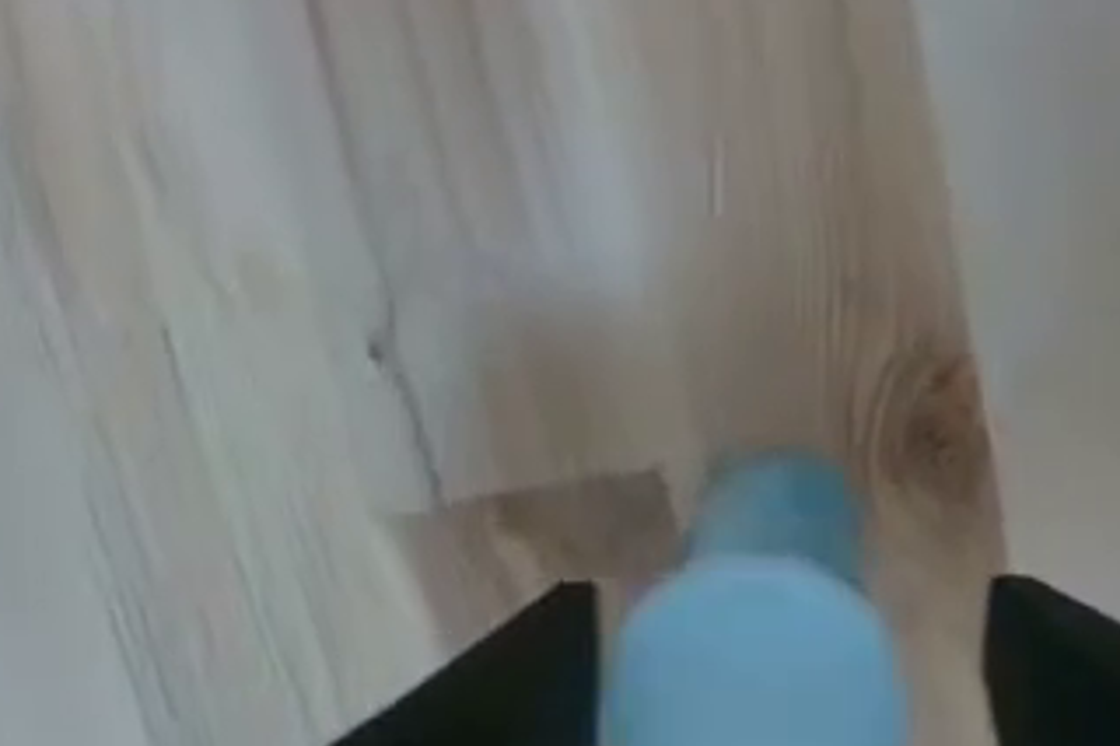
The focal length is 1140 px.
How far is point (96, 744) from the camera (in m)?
0.175
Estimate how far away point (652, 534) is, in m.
0.158
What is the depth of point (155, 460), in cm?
16.4
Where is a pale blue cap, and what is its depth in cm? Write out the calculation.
Pixel: (754, 691)
Edges: (614, 656), (897, 656)
Apparent span = 897 - 614 = 283 px
Physical span ≈ 2.4 cm
Depth = focal length * physical span / apparent span = 1140 * 2.4 / 283 = 9.7 cm
